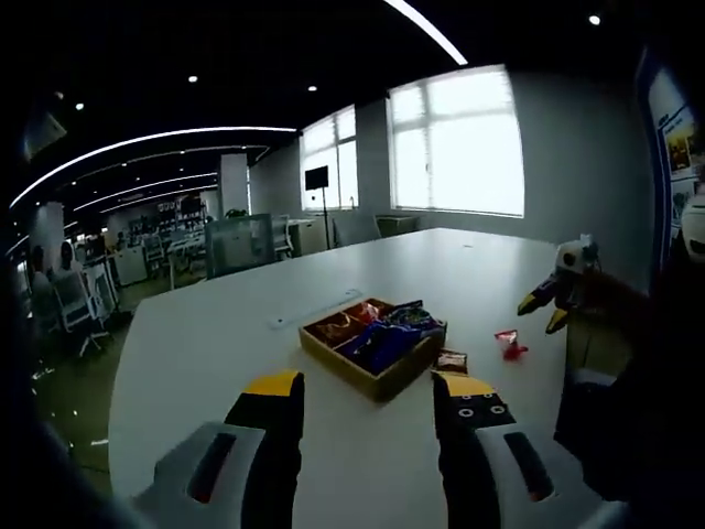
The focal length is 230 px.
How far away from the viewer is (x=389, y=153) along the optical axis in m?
2.814

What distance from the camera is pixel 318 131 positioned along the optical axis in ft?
12.120

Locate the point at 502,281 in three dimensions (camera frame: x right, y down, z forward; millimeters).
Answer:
(486, 46, 717)

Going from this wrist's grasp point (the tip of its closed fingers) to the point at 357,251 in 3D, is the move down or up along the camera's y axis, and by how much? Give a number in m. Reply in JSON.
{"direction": "up", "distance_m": 0.141}

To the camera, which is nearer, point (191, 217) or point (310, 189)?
point (310, 189)

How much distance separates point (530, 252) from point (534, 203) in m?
1.089

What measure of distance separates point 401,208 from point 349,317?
2672 mm

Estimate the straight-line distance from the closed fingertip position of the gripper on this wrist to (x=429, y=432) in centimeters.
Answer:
20.8

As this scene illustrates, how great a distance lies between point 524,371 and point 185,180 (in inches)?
276.06

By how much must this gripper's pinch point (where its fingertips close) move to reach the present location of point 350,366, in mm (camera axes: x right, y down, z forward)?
(-19, 93, 195)

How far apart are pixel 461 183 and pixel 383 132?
51.09 inches

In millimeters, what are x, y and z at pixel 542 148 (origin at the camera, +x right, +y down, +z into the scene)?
(1702, -1157, 1505)

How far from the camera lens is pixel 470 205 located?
231.5cm

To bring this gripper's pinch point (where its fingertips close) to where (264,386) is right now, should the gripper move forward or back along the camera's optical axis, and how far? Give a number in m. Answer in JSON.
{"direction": "back", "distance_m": 0.039}

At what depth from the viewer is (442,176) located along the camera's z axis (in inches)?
96.78

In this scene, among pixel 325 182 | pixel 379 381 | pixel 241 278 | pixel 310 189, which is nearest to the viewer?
pixel 379 381

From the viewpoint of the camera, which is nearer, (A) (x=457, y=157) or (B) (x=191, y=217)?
(A) (x=457, y=157)

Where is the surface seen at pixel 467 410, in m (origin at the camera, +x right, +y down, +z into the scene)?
(0.037, 0.051, 0.067)

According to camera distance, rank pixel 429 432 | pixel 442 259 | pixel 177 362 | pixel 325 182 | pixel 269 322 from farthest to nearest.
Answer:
pixel 325 182 → pixel 442 259 → pixel 269 322 → pixel 177 362 → pixel 429 432

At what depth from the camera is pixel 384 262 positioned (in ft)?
3.283

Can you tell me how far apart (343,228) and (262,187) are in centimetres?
507.9

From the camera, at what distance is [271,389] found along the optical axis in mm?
83

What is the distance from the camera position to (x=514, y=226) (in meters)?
1.968

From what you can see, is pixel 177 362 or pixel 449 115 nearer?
pixel 177 362

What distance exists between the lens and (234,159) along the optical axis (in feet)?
14.178

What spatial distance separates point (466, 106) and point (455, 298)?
97.93 inches

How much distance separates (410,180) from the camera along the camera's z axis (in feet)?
9.077
